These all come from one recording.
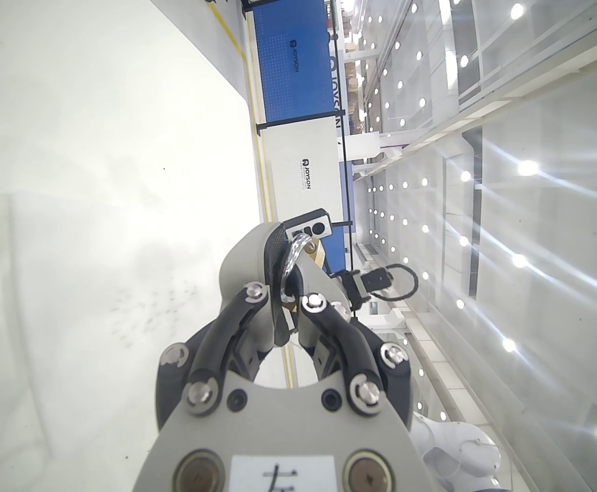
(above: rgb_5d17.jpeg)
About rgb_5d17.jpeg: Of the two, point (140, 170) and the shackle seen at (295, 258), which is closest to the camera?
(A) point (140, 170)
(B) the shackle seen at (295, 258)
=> (B)
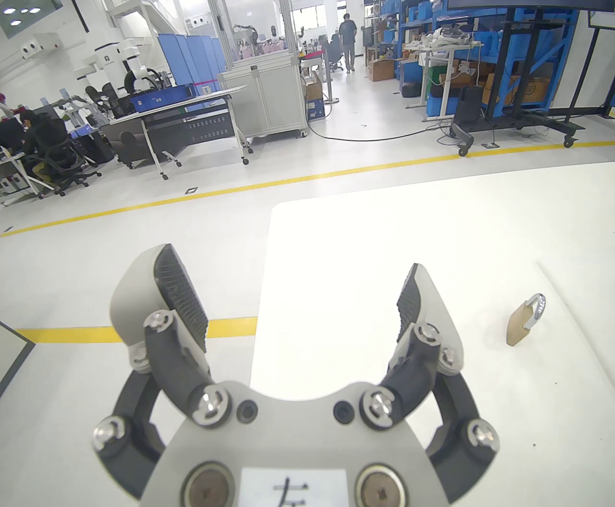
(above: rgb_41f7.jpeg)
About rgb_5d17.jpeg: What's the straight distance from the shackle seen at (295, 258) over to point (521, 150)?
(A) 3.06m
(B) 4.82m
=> (B)
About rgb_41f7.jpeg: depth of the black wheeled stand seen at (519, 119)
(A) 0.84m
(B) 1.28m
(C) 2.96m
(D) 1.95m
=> (D)
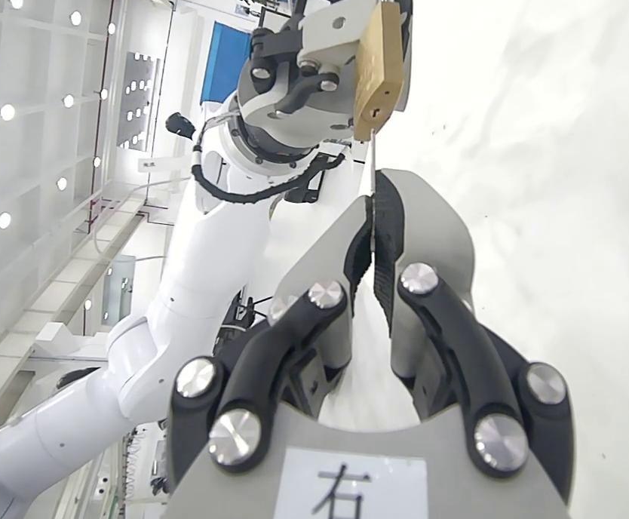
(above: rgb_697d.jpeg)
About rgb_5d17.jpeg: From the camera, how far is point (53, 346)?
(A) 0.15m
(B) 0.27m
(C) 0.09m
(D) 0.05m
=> (A)
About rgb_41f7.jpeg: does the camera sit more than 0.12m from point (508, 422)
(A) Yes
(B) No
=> (A)
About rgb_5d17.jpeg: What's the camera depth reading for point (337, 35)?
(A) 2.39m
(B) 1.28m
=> (A)
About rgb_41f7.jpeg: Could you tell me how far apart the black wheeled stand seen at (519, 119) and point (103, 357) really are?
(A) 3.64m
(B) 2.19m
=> (A)
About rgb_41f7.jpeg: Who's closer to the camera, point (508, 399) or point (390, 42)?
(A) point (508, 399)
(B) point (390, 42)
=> (A)
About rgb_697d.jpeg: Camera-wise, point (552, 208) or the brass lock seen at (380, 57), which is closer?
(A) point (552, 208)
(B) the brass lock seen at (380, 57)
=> (B)
